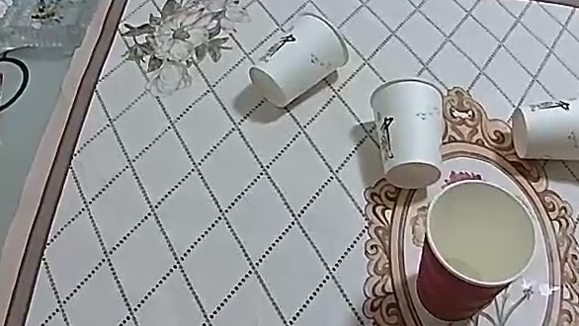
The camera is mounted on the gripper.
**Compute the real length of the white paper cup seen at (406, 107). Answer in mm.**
about 103 millimeters

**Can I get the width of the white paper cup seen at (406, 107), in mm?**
about 65 millimeters

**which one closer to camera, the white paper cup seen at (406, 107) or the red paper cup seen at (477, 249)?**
the red paper cup

